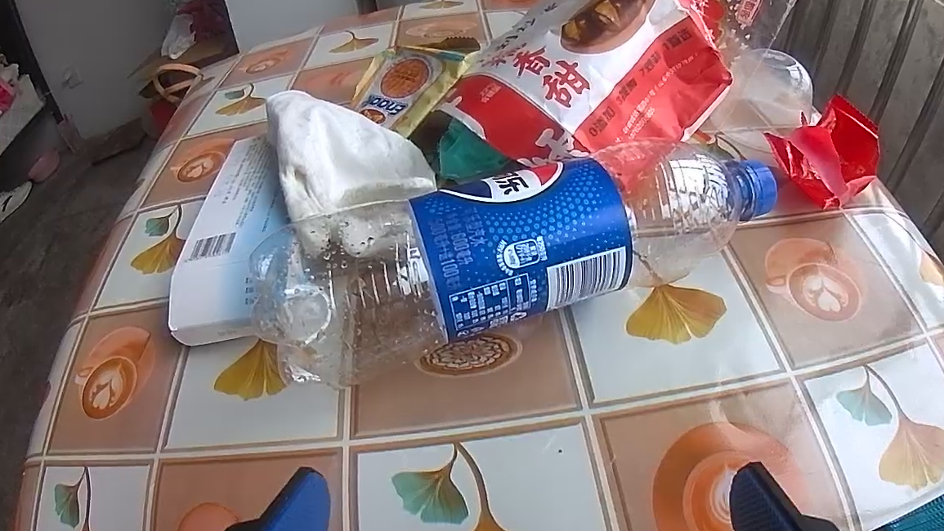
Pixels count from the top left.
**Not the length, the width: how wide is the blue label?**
approximately 0.076m

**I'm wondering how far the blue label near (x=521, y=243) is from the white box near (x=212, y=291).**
approximately 0.152m

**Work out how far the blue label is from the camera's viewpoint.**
approximately 0.178m

